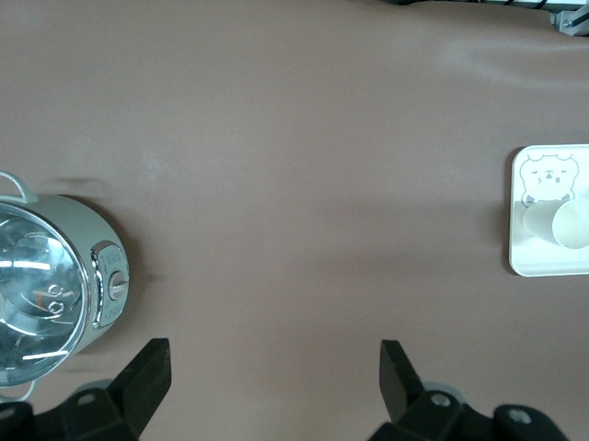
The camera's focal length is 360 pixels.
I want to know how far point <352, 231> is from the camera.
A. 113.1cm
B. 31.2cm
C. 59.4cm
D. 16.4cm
C. 59.4cm
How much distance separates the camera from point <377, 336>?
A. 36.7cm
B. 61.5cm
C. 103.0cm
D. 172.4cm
B. 61.5cm
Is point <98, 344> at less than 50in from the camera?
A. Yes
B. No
A. Yes
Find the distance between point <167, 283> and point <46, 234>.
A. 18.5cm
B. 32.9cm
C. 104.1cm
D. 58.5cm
A. 18.5cm
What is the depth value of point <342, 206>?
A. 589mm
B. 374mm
A. 589mm
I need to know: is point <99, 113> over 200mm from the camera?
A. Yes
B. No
A. Yes
